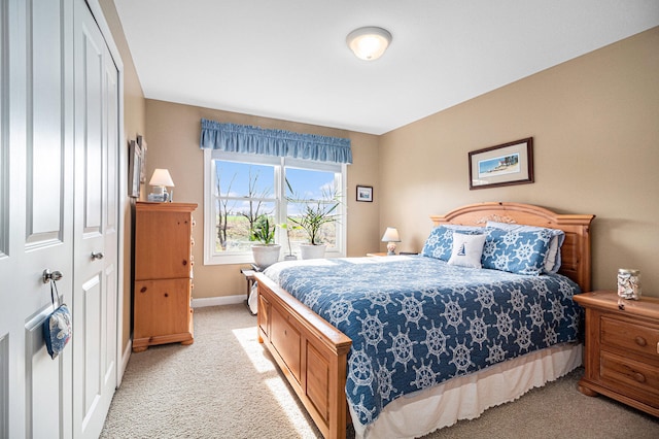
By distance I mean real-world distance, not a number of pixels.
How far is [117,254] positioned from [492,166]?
11.8 feet

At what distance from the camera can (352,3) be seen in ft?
7.01

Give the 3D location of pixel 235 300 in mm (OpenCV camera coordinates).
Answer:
(-1281, 1099, 4340)

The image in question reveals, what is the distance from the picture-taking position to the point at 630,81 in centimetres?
247

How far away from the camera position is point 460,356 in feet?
5.94

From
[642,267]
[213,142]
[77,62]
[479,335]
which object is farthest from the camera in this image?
[213,142]

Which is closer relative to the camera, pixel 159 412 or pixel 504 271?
pixel 159 412

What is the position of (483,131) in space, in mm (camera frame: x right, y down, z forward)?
(1740, -995, 3607)

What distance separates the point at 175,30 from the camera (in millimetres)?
2467

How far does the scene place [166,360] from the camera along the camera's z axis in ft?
8.59

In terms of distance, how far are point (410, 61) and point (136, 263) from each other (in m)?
3.00

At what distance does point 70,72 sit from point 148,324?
7.38 feet

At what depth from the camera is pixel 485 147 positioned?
3570 millimetres

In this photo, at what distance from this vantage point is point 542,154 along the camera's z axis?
3.05m

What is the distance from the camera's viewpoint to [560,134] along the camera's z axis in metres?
2.91

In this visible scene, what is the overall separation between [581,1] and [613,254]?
1876 millimetres

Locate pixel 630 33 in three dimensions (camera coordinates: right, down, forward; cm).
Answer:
(230, -142, 244)

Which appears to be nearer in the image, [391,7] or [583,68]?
[391,7]

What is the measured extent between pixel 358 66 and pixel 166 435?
3.13m

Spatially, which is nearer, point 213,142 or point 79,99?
point 79,99

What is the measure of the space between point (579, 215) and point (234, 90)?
3573 mm

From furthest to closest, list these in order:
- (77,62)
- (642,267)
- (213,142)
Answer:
(213,142) > (642,267) > (77,62)

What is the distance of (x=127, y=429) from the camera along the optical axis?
1.77m
